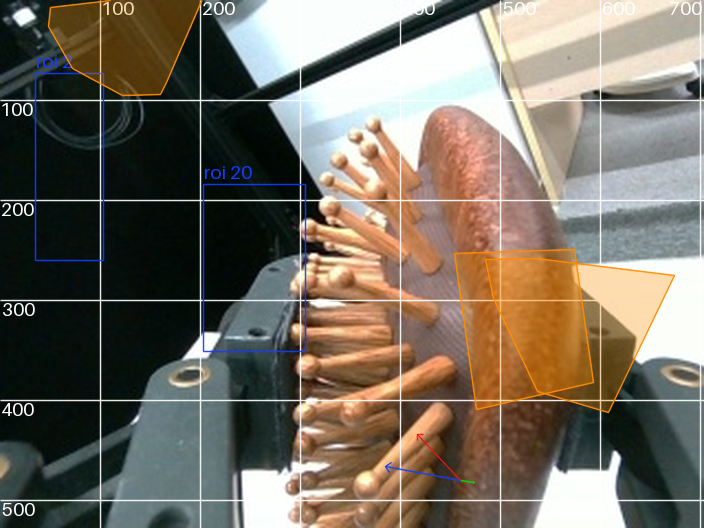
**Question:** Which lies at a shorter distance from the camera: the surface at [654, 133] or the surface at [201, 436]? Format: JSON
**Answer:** {"value": "surface at [201, 436]"}

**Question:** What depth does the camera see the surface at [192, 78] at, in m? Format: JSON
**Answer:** {"value_m": 1.32}

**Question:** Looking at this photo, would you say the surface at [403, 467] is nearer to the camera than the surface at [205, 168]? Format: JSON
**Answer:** {"value": true}

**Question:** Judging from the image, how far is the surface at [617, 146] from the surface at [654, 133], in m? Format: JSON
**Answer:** {"value_m": 0.11}

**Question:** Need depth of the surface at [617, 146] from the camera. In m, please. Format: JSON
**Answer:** {"value_m": 1.49}

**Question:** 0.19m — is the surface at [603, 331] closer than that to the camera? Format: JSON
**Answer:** {"value": true}

